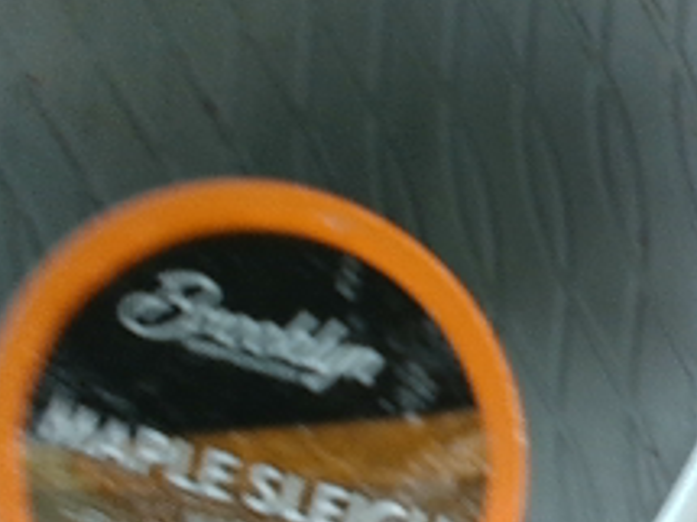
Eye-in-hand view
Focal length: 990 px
Relative to the point at (351, 507), the point at (559, 115) is further back by 3.9 centimetres.
Relative to the orange-rimmed pod @ (251, 436), the point at (277, 79) is further back by 4.2 centimetres.
The distance between the lens and the point at (124, 82) is 13.4 centimetres.
The point at (186, 157) appears at a camera distance of 13.4 centimetres.
From where the picture was taken, the point at (555, 380) is about 13.3 centimetres away.
A string stretched from the point at (277, 79) to the orange-rimmed pod @ (251, 436) would measure 5.8 centimetres.
The image puts the point at (251, 89) at a depth of 13.3 centimetres.
